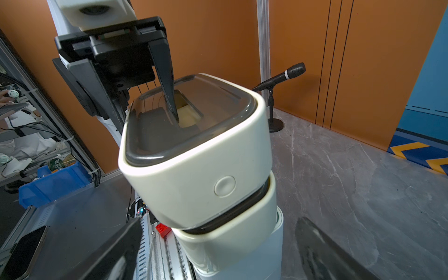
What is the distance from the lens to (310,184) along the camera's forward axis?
1.669 ft

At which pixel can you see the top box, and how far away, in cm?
(193,174), 9.7 cm

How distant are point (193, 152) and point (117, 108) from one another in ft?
0.411

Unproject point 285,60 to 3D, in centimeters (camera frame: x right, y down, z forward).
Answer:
(34.9, -37.0, 82.2)

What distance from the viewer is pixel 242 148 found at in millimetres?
103

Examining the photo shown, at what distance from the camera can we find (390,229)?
1.216 ft

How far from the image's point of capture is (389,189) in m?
0.447

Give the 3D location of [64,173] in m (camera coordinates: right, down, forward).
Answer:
(-0.661, 0.146, 0.669)

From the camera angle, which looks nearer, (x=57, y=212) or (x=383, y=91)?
(x=383, y=91)

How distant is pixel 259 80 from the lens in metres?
0.990

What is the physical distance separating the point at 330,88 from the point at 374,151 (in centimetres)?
27.4

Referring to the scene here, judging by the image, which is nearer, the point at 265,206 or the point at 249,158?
the point at 249,158

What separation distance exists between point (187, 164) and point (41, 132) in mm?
825

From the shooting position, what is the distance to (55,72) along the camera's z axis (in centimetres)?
57.2

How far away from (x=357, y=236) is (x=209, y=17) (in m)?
0.901

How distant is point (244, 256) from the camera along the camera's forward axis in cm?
17.2

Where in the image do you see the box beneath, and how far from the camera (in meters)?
[228,240], 0.143 meters

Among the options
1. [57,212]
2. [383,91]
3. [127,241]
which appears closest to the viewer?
[127,241]

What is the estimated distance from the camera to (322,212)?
0.431m
